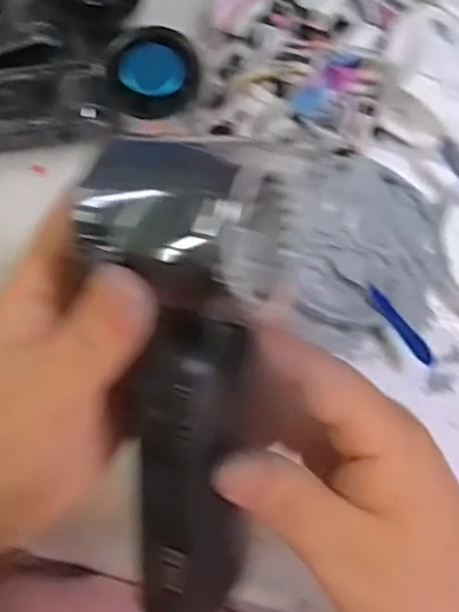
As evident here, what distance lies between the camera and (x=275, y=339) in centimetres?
23.3

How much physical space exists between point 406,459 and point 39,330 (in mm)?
130

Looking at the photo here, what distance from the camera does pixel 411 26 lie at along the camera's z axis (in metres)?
0.392

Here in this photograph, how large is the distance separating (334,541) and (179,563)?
0.169ft

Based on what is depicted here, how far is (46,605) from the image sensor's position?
30.4 centimetres

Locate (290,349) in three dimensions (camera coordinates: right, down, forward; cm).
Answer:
(2.1, 1.3, 23.4)

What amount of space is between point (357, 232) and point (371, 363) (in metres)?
0.075

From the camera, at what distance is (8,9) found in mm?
366

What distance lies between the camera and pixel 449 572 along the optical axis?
0.246 m

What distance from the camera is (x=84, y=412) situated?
209mm

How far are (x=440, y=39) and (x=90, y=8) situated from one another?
0.713 feet

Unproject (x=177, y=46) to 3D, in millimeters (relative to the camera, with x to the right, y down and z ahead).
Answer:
(-30, -150, 352)

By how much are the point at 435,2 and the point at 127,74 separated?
22.4 cm

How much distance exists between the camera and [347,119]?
37.9 cm

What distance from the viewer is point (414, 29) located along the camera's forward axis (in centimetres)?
38.8

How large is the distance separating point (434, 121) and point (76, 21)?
223mm

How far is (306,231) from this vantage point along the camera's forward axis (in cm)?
37.3

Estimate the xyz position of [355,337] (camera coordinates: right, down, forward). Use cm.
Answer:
(7.0, 1.4, 37.7)
